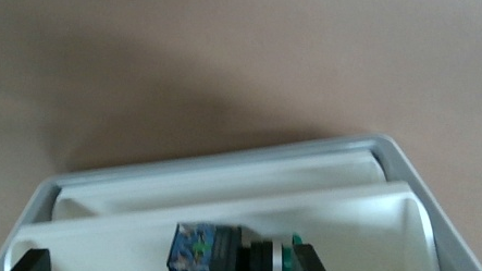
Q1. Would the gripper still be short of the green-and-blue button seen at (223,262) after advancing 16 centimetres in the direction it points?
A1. no

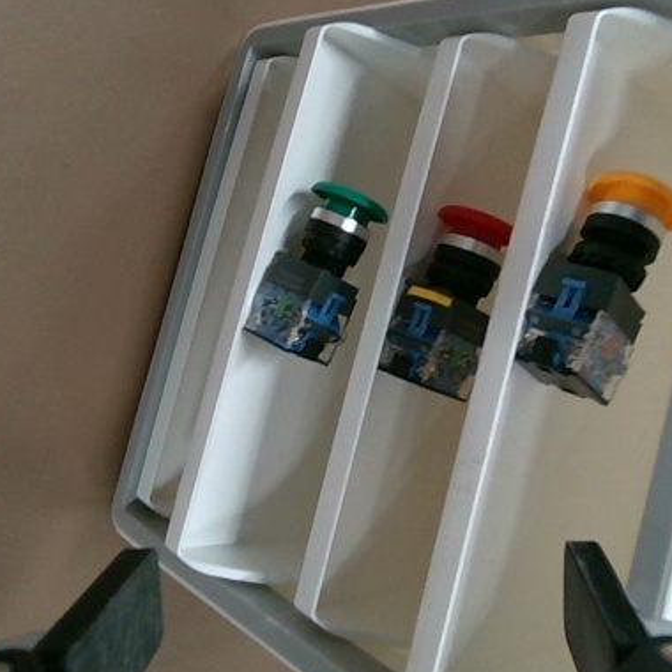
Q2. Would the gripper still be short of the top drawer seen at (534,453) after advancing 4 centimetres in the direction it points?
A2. yes

